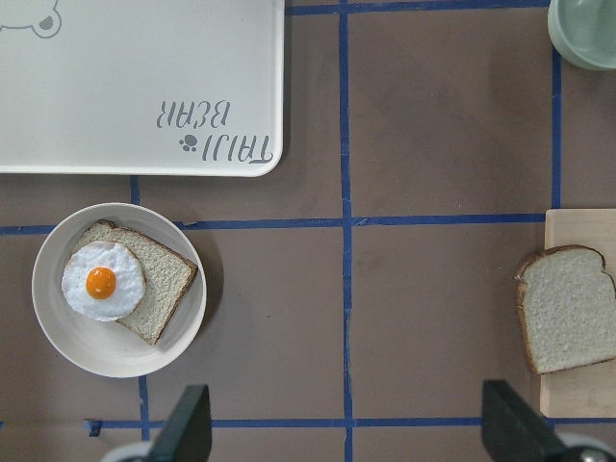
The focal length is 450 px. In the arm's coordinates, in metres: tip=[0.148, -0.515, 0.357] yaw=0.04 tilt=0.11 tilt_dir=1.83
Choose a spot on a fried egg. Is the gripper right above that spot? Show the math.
Fried egg: at (103, 281)
Going straight down, the gripper lands at: (329, 279)
Offset right in the picture ≈ -0.249 m
Offset up in the picture ≈ 0.007 m
Picture right, in the arm's axes = (cos(yaw), sin(yaw)) = (cos(0.04), sin(0.04)) = (0.999, 0.040)
Picture up, in the arm's axes = (-sin(yaw), cos(yaw)) = (-0.040, 0.999)
Move = offset right × picture right + offset up × picture up = -0.249 × (0.999, 0.040) + 0.007 × (-0.040, 0.999) = (-0.249, -0.003) m
New position = tip + move = (0.148, -0.515) + (-0.249, -0.003) = (-0.101, -0.518) m
Length of the move = √((-0.249)² + (-0.003)²) = 0.249 m
Lined up (within 0.02 m)? 0.249 ≥ 0.02, so no
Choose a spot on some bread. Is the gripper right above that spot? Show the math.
Bread: at (565, 288)
Going straight down, the gripper lands at: (329, 279)
Offset right in the picture ≈ 0.257 m
Offset up in the picture ≈ -0.013 m
Picture right, in the arm's axes = (cos(yaw), sin(yaw)) = (cos(0.04), sin(0.04)) = (0.999, 0.040)
Picture up, in the arm's axes = (-sin(yaw), cos(yaw)) = (-0.040, 0.999)
Move = offset right × picture right + offset up × picture up = 0.257 × (0.999, 0.040) + (-0.013) × (-0.040, 0.999) = (0.257, -0.003) m
New position = tip + move = (0.148, -0.515) + (0.257, -0.003) = (0.405, -0.518) m
Length of the move = √(0.257² + (-0.003)²) = 0.257 m
Lined up (within 0.02 m)? 0.257 ≥ 0.02, so no
